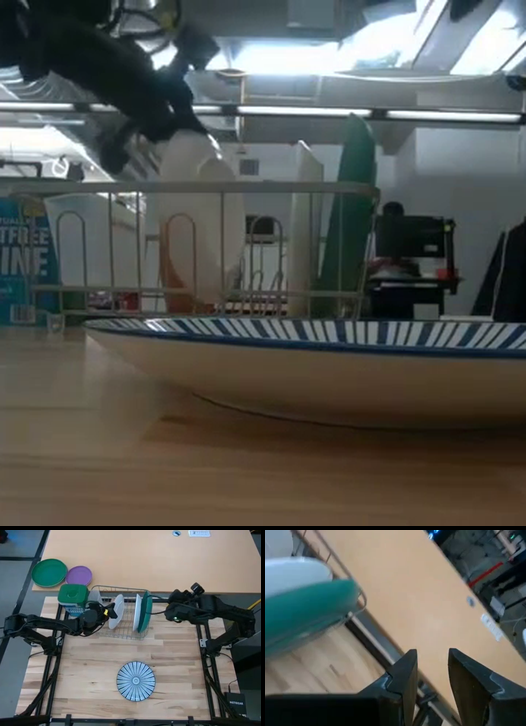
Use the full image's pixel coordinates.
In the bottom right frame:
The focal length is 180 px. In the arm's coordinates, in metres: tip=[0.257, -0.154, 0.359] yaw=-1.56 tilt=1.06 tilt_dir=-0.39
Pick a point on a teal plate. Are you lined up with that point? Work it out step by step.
Teal plate: pixel (288, 613)
Spot straight below the gripper: (316, 717)
Gap right in the picture ≈ -0.090 m
Gap up in the picture ≈ 0.068 m
Picture right, in the arm's axes = (cos(yaw), sin(yaw)) = (cos(-1.56), sin(-1.56)) = (0.011, -1.000)
Picture up, in the arm's axes = (-sin(yaw), cos(yaw)) = (1.000, 0.011)
Move = gap right × picture right + gap up × picture up = -0.090 × (0.011, -1.000) + 0.068 × (1.000, 0.011) = (0.067, 0.091) m
New position = tip + move = (0.257, -0.154) + (0.067, 0.091) = (0.324, -0.063) m
Distance to move = √(0.067² + 0.091²) = 0.113 m
Lined up (within 0.02 m)? 0.113 ≥ 0.02, so no
